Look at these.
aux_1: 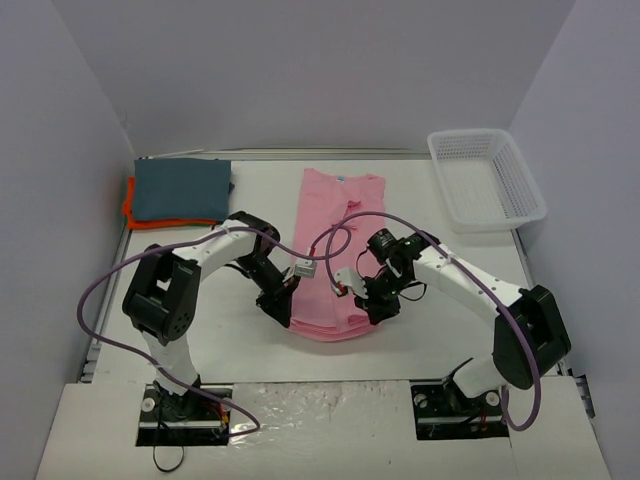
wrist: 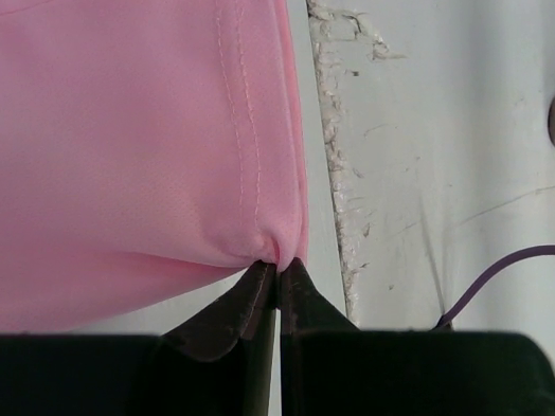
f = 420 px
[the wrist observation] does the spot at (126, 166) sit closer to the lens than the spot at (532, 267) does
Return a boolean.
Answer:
true
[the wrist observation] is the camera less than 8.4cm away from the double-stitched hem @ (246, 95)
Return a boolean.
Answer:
false
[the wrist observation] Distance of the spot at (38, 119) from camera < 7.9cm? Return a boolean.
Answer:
false
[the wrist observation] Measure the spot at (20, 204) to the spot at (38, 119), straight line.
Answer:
3.3cm
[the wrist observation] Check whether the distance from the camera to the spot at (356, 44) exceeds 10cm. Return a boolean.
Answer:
true
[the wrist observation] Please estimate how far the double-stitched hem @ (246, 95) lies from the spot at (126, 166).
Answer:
5.5cm
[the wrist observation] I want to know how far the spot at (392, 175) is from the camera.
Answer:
30.6cm
